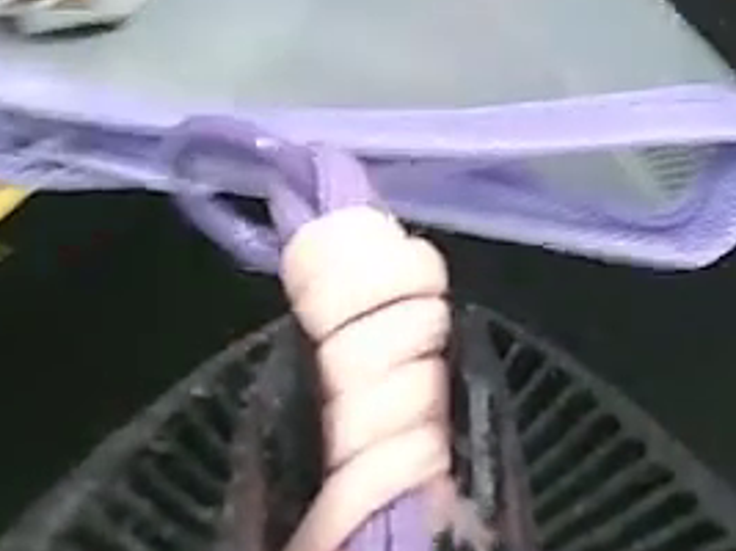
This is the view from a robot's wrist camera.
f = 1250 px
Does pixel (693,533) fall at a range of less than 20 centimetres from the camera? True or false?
true
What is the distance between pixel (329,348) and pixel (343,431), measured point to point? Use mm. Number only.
9
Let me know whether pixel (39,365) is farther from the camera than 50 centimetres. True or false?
false
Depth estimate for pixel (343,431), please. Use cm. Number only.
12.5
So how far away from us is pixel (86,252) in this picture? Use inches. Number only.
12.4
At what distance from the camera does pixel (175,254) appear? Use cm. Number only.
32.0
